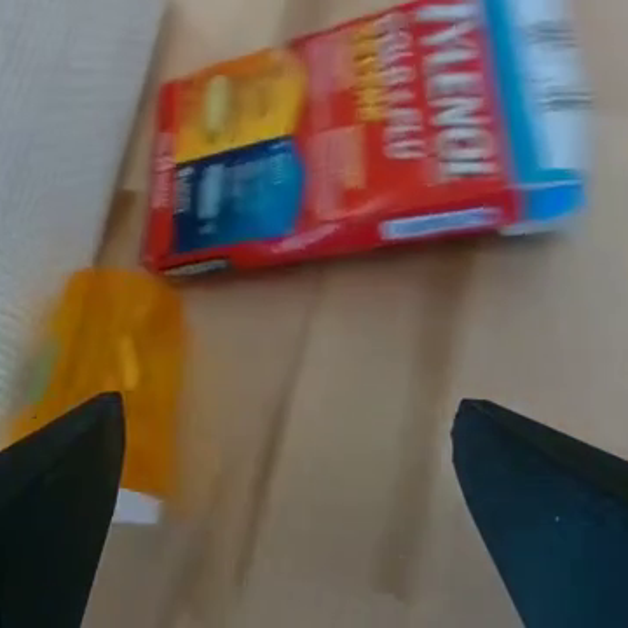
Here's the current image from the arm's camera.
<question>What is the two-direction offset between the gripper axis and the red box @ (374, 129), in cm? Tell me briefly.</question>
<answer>It's 3.2 centimeters to the right and 5.1 centimeters up.</answer>
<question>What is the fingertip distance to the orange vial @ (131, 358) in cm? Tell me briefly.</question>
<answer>The fingertips are 7.5 centimeters from the orange vial @ (131, 358).</answer>
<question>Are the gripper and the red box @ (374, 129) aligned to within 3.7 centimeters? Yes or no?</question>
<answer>no</answer>
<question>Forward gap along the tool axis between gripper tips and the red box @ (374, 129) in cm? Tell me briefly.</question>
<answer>8.9 centimeters more.</answer>
